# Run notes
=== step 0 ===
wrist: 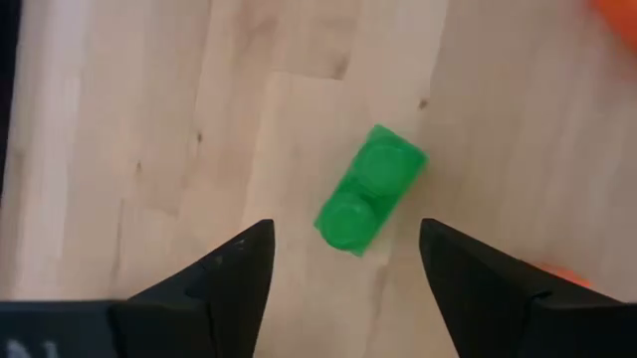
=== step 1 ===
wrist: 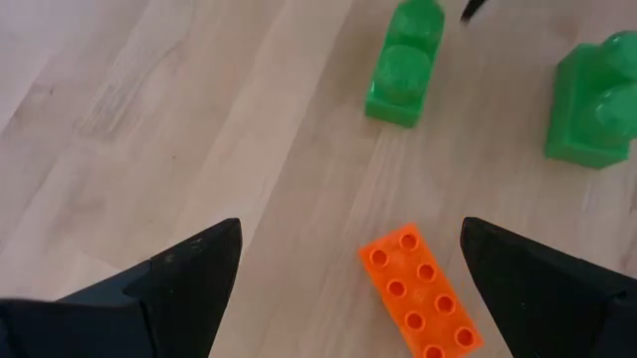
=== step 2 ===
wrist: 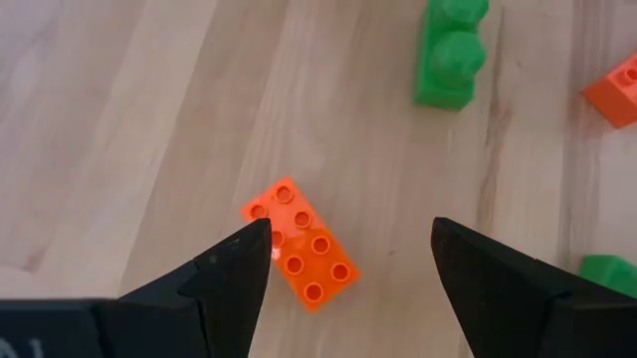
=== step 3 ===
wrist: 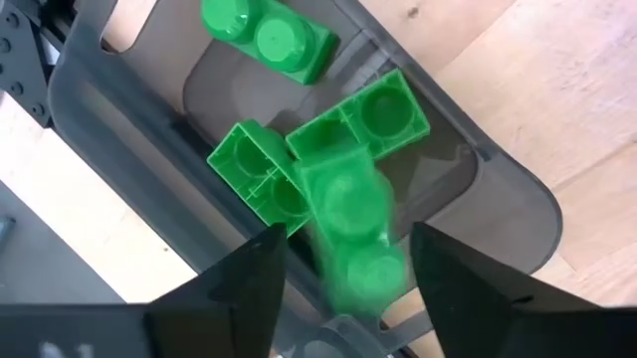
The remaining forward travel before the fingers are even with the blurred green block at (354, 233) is 4 cm.
